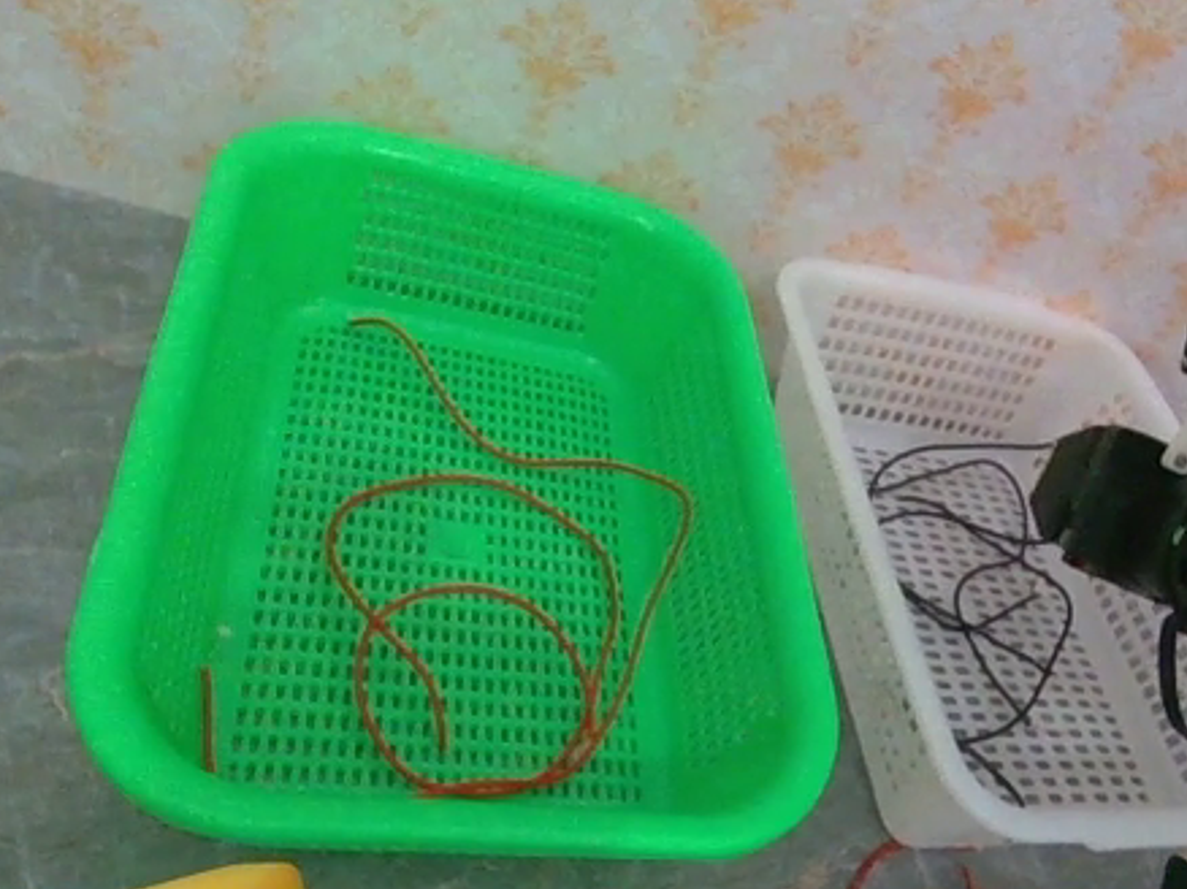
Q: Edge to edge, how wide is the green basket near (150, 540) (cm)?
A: It's about 26.7 cm across.
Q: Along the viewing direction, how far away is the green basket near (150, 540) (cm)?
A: The green basket near (150, 540) sits about 35.5 cm away.
